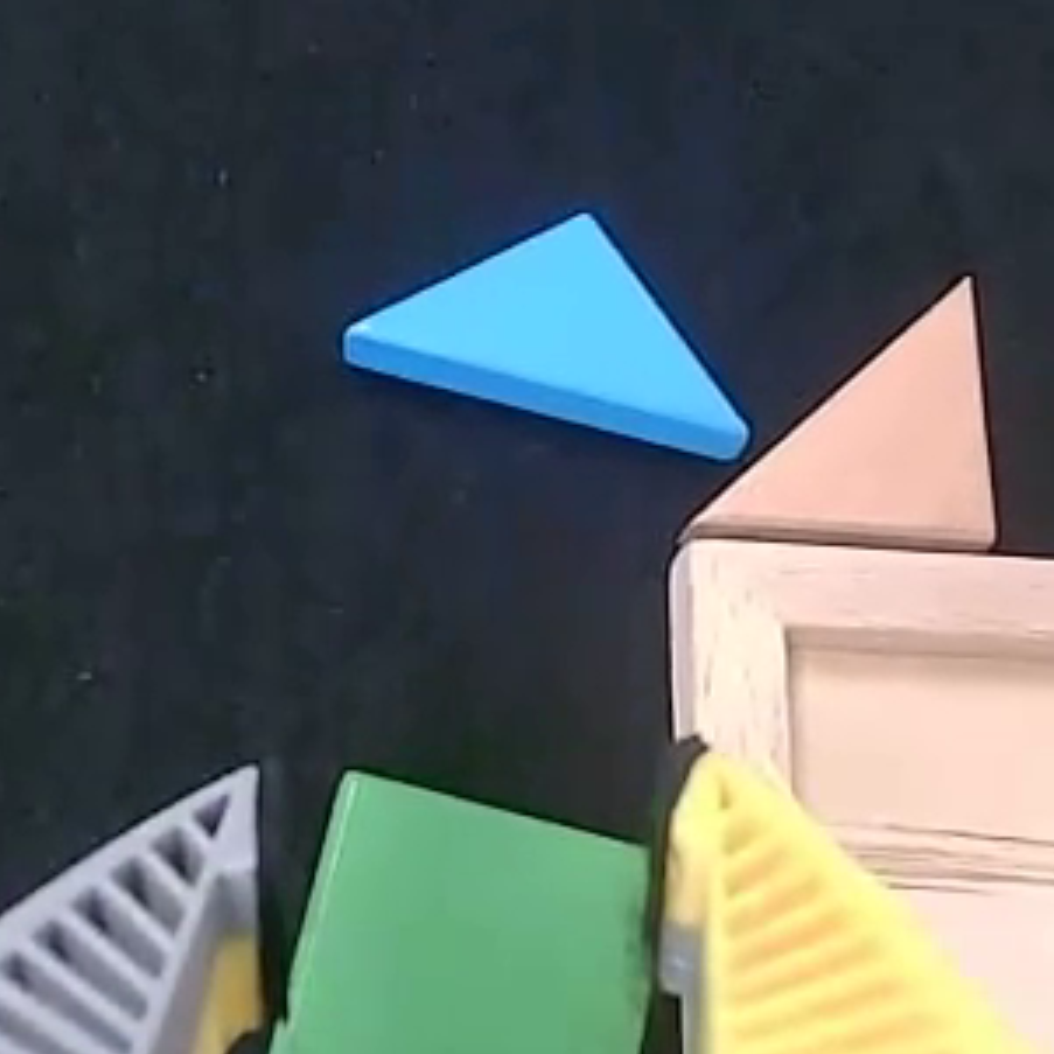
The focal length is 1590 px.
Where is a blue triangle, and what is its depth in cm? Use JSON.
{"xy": [548, 344], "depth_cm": 17.9}
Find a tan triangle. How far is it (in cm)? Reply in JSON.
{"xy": [877, 432], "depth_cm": 17.8}
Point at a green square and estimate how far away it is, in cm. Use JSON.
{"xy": [460, 978], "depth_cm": 15.4}
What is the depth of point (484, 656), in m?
0.17
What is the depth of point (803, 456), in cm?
17.7
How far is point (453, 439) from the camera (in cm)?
18.1
